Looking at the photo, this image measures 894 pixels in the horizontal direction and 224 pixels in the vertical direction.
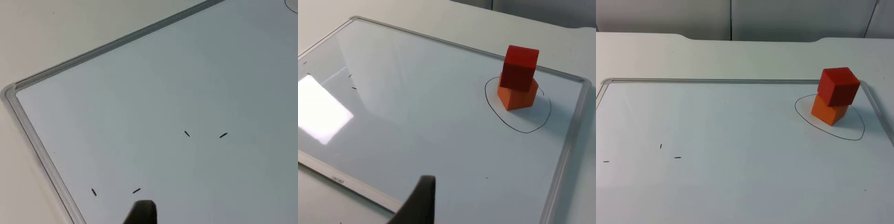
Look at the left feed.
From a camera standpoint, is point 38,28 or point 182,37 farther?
point 38,28

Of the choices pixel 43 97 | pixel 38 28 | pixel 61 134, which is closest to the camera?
pixel 61 134

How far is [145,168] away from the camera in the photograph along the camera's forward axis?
0.463 metres

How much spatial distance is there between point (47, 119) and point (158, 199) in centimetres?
17.9

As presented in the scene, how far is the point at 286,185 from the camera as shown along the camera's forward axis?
0.432m

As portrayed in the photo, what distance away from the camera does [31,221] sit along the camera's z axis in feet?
1.438

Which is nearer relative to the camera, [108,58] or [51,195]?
[51,195]

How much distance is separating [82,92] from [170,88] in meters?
0.115

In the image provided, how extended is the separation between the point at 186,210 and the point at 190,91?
167 millimetres

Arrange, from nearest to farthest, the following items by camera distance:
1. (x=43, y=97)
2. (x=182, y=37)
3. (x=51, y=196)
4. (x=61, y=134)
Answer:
(x=51, y=196) < (x=61, y=134) < (x=43, y=97) < (x=182, y=37)

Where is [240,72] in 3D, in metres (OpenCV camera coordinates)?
(0.120, -0.052, 0.548)

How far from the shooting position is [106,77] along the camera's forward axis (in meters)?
0.567

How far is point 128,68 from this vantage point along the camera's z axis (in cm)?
57.4

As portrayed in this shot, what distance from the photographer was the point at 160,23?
63.5 cm

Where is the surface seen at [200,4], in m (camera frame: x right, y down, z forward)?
(0.081, -0.169, 0.658)

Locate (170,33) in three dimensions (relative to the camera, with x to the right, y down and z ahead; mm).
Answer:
(31, -114, 616)

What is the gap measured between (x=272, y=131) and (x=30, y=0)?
45.8 cm

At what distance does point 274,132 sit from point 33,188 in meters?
0.275

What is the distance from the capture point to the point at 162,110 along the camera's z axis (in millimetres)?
517

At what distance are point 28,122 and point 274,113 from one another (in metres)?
0.297

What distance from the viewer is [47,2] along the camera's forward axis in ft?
2.312

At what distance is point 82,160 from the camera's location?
0.479 m

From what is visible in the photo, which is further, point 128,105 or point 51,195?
point 128,105
